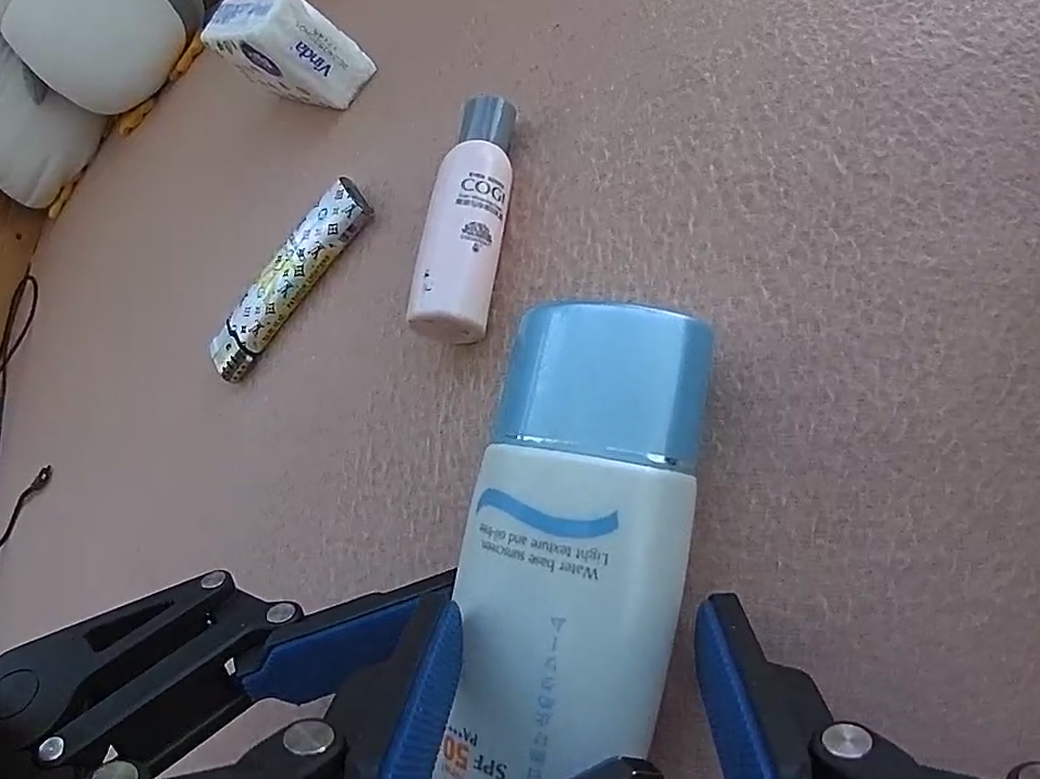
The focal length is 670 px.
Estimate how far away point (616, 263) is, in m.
0.156
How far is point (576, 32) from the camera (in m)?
0.182
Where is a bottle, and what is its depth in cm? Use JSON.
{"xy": [580, 510], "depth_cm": 11.0}
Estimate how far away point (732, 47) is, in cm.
15.4
